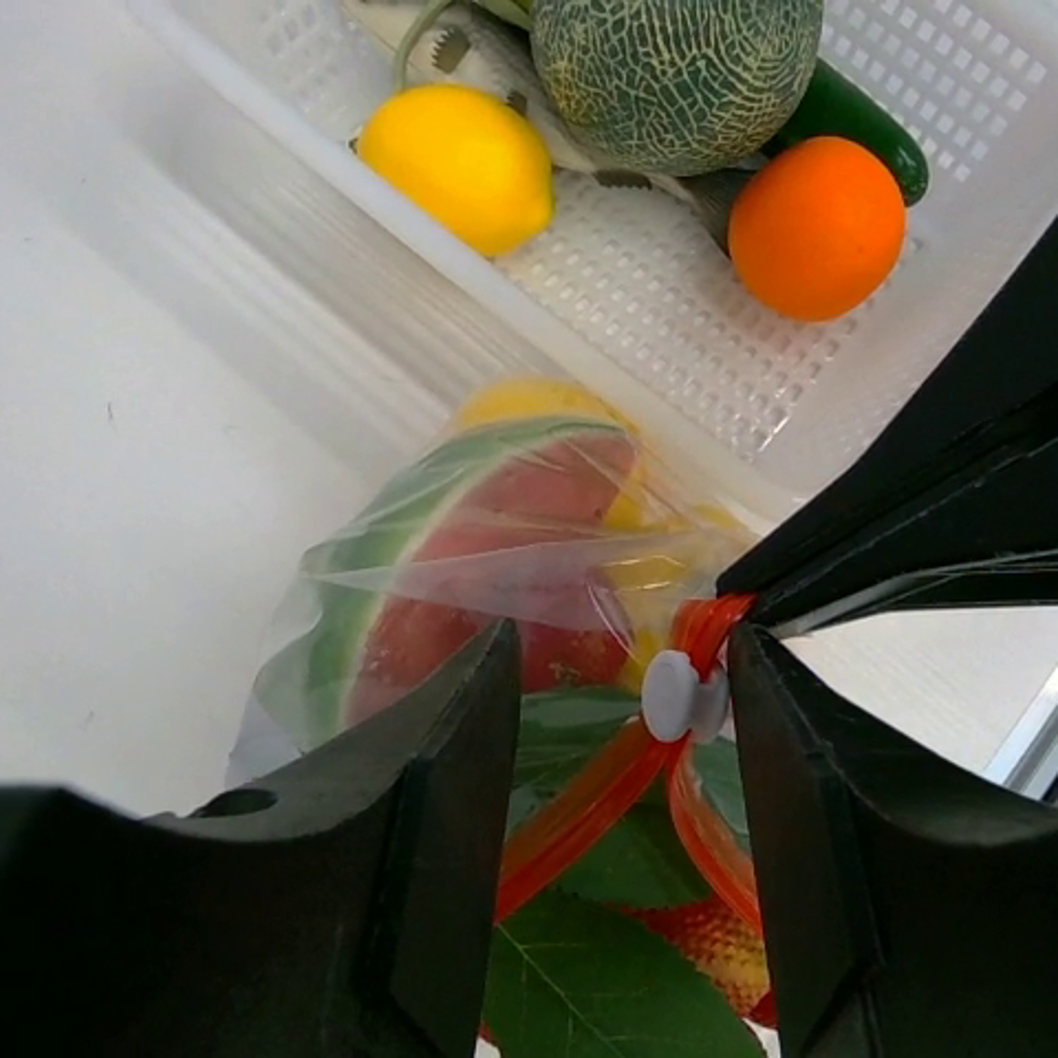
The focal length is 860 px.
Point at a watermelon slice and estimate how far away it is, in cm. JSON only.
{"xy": [463, 552], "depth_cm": 20.2}
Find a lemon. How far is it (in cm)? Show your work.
Pixel: (459, 159)
Opposite edges: (391, 98), (548, 223)
Apparent size = sqrt((548 - 391)**2 + (223 - 98)**2) = 201 px
Real size ~ 8.0 cm
Distance = focal length * real size / apparent size = 860 * 8.0 / 201 = 34.2 cm
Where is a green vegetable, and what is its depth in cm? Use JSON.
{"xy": [871, 133], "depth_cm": 38.8}
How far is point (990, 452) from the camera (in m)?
0.12
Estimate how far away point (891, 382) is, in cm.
39.5
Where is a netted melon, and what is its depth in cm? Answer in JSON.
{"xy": [673, 67], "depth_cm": 31.7}
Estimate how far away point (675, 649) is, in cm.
15.8
